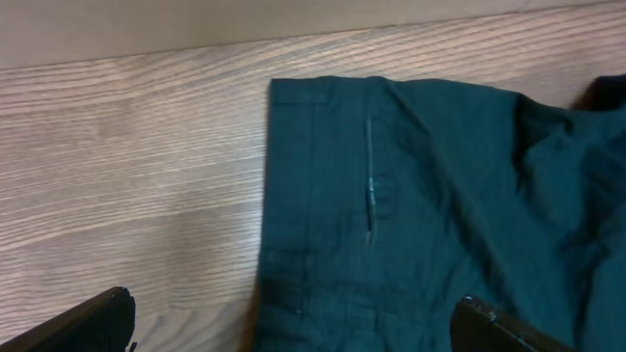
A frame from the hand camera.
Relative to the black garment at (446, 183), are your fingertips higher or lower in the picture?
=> lower
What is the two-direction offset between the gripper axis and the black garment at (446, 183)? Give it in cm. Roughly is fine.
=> right: 15, down: 7
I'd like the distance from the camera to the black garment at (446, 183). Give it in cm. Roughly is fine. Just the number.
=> 34
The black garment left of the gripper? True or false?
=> false
